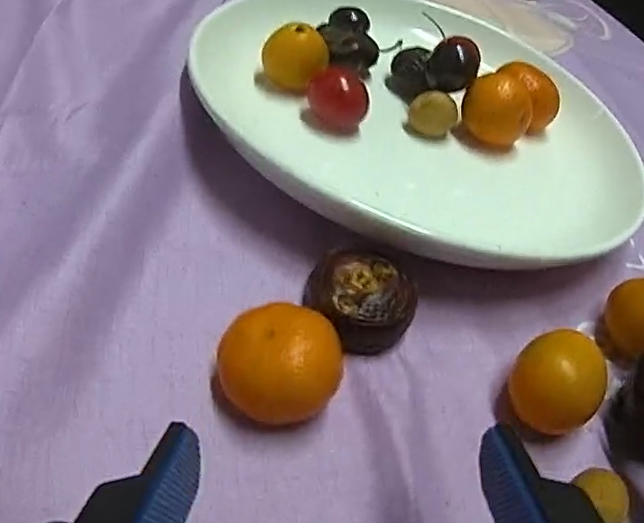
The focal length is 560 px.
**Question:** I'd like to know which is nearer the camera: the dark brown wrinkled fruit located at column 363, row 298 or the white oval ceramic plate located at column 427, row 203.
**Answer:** the dark brown wrinkled fruit

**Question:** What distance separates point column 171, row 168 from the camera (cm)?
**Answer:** approx. 23cm

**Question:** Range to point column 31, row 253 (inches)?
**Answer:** approx. 7in

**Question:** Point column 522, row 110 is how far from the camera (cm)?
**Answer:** approx. 28cm

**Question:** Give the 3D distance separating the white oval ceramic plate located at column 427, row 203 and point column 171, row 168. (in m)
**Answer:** approx. 0.12m

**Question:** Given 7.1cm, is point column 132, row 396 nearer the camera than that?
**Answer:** no

